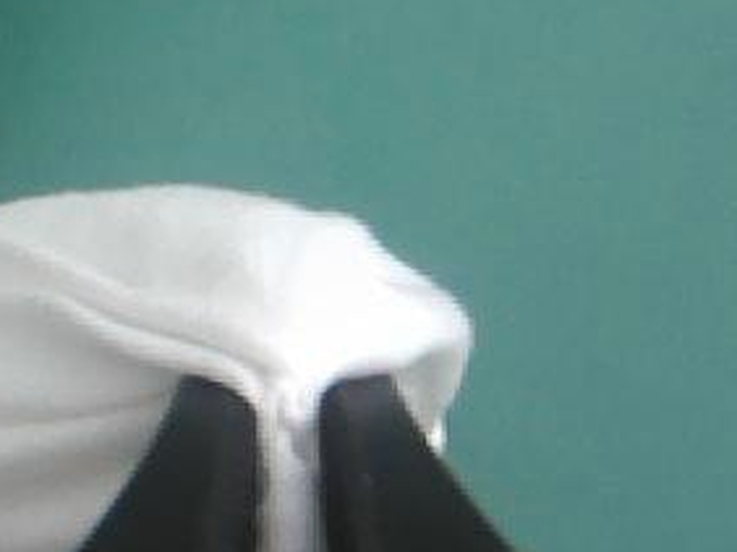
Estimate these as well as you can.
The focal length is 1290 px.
The camera sees pixel (401,87) at a depth of 43.2cm.
The camera is separated from pixel (555,474) by 40.8cm.
The z-distance from the camera to pixel (372,448) is 10.2cm.
